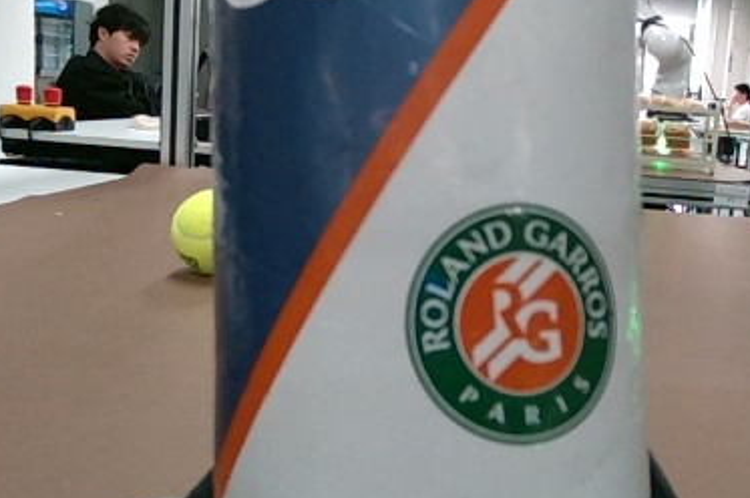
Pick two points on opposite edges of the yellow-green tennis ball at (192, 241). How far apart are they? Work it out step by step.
Real span ≈ 5.9 cm
Opposite edges: (191, 196), (194, 272)
Span in the image = √((194 - 191)² + (272 - 196)²) = 76 px
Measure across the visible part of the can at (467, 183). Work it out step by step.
Real span ≈ 5.8 cm
Opposite edges: (218, 186), (636, 182)
Span in the image = √((636 - 218)² + (186 - 182)²) = 418 px
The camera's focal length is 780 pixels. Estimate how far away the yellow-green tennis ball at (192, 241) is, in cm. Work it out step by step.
Distance from the camera = focal length · real span / span in the image = 780 · 5.9 / 76 = 60.6 cm
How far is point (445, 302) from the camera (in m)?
0.10
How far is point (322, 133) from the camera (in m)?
0.10
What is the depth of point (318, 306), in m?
0.10
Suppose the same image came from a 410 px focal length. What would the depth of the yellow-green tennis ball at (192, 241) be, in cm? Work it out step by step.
Distance from the camera = focal length · real span / span in the image = 410 · 5.9 / 76 = 31.8 cm
